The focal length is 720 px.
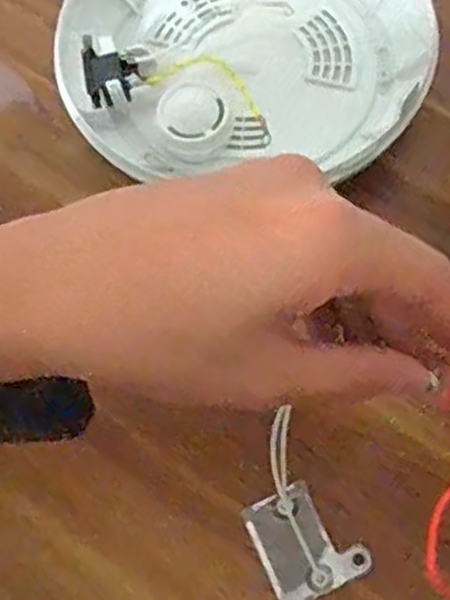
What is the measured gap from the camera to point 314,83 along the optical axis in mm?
407

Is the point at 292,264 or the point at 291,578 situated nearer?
the point at 292,264

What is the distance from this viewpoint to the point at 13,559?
0.306 metres

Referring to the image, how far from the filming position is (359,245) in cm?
21.6

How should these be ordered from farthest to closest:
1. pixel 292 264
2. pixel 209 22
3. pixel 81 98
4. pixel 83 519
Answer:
pixel 209 22
pixel 81 98
pixel 83 519
pixel 292 264

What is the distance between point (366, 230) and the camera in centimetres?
21.6

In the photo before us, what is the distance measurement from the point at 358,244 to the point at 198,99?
0.195 m

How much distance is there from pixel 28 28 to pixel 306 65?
195 millimetres

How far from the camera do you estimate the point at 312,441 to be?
0.329 meters

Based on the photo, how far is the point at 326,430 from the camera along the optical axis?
328mm

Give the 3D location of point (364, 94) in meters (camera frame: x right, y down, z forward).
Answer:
(0.079, -0.116, 0.400)

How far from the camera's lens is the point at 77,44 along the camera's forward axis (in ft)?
1.322

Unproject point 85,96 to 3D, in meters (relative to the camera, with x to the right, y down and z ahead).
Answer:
(-0.075, -0.110, 0.390)

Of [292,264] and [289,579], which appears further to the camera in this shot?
[289,579]

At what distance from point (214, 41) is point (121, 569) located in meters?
0.292

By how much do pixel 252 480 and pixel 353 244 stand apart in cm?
15.2

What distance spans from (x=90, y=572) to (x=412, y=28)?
33.2 cm

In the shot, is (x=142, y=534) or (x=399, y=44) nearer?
(x=142, y=534)

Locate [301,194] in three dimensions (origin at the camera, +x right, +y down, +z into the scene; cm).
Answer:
(2.3, -3.2, 21.2)

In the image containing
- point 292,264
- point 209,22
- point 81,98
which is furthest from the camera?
point 209,22

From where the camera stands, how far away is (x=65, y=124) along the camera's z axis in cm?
43.5

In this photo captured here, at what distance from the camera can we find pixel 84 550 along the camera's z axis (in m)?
0.314

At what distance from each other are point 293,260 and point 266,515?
0.513ft
